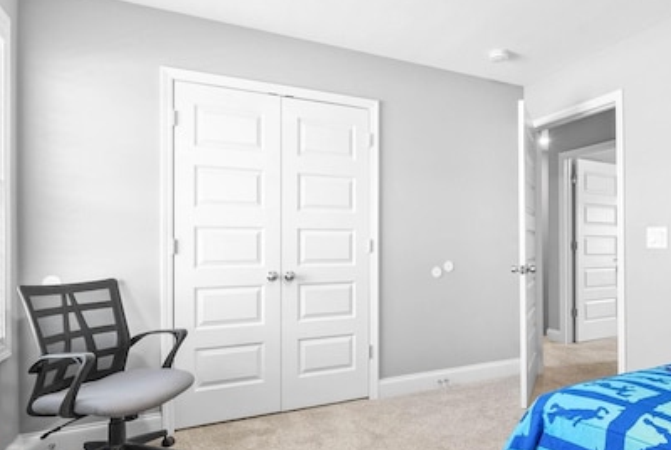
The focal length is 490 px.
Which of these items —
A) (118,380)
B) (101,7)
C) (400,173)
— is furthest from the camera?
(400,173)

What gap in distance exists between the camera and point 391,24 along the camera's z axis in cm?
314

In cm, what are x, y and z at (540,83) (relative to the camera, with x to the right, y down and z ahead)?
(171, -117, 388)

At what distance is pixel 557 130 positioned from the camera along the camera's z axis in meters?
5.34

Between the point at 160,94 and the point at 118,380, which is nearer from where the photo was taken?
the point at 118,380

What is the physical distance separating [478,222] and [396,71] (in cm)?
136

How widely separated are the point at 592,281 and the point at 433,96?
10.4ft

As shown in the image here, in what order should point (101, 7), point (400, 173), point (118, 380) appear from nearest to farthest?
point (118, 380) < point (101, 7) < point (400, 173)

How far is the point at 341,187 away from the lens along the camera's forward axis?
355 cm

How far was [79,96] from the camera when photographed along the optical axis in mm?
3039

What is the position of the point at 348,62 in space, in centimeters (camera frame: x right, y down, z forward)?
(12, -116, 360)

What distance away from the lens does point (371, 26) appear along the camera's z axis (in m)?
3.19

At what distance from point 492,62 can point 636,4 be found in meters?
1.14

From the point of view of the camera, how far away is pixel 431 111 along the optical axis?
12.6 feet

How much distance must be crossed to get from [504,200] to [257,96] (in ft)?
6.98

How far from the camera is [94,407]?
2.31m

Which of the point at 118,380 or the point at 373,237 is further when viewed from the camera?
the point at 373,237

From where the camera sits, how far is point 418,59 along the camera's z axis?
3.70 meters

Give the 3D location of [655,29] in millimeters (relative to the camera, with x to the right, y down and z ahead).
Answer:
(2003, -1229, 2839)

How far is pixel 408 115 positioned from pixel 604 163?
3.24 metres

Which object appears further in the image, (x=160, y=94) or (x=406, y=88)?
(x=406, y=88)

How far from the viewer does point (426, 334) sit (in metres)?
3.75

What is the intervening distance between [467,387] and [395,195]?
1.60 m
